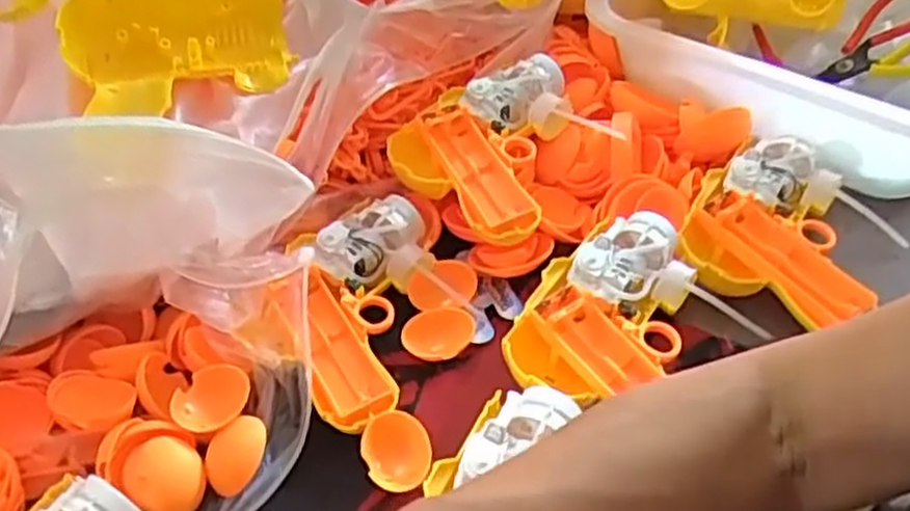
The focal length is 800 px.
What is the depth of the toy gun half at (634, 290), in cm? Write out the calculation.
Edges: (518, 383), (734, 308)
Real size ≈ 13.3 cm
Size in the image = sqrt((734 - 518)^2 + (383 - 308)^2) = 229 px
Depth = focal length * real size / size in the image = 800 * 13.3 / 229 = 46.5 cm
